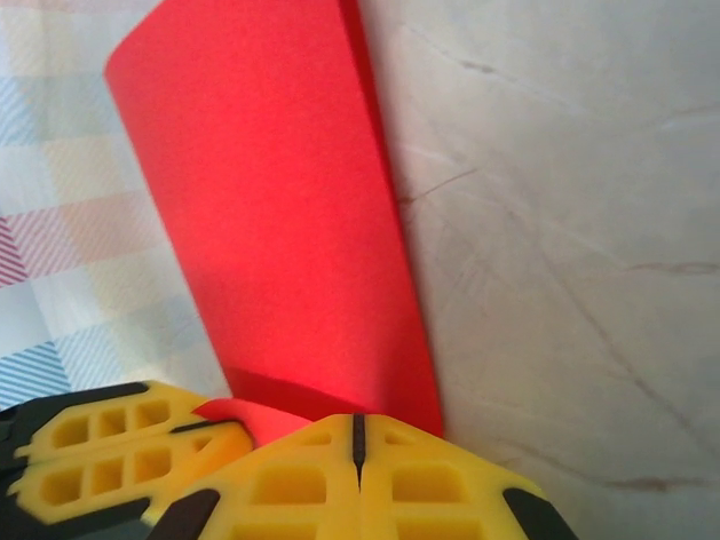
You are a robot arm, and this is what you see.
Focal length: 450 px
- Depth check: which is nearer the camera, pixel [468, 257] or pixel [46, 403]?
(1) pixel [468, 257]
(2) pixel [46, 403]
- 1
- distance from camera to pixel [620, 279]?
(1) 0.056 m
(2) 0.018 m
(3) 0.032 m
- 1
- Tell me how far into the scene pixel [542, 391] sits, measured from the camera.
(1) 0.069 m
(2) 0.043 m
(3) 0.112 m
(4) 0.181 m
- 1
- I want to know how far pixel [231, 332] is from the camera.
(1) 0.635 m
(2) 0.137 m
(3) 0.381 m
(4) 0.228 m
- 2
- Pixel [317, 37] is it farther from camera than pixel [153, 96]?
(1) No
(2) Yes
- 1
